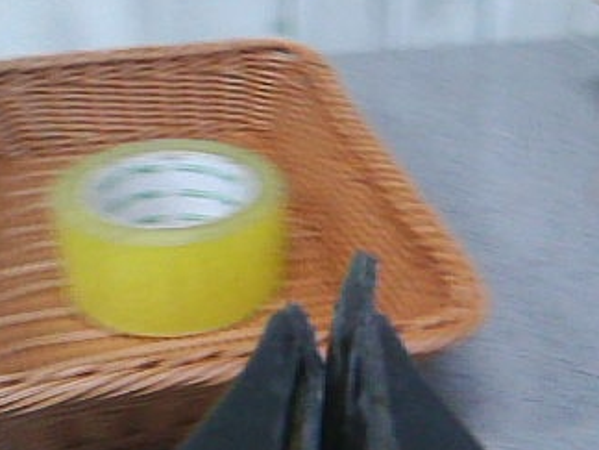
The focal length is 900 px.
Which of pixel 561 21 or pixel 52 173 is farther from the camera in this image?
pixel 561 21

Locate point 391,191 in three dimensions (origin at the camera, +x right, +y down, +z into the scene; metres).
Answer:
(0.045, -0.016, 0.441)

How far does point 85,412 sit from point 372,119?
1.355ft

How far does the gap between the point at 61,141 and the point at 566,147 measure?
34.9 centimetres

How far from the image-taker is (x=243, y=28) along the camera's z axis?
2.561 feet

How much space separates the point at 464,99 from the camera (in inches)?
28.40

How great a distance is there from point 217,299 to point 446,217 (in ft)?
0.621

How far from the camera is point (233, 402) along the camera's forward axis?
9.4cm

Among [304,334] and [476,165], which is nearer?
[304,334]

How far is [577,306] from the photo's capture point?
1.541 feet

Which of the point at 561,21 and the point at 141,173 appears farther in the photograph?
the point at 561,21

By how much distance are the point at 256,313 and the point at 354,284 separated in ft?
1.054

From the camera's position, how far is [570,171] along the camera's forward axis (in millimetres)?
606

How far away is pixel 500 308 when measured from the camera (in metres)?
0.469

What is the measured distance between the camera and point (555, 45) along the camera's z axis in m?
0.840

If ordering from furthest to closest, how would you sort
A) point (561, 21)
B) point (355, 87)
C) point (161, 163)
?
point (561, 21), point (355, 87), point (161, 163)

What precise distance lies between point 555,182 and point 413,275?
0.226 meters

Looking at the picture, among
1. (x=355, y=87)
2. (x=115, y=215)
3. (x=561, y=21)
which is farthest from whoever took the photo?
(x=561, y=21)

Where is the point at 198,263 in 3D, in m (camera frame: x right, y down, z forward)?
(-0.045, 0.017, 0.406)

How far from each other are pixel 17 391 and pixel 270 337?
0.742 ft

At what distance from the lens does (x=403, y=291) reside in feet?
1.344

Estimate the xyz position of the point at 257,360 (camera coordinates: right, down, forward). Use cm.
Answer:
(-0.5, 1.5, 10.3)

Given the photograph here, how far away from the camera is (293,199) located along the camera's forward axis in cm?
55.1
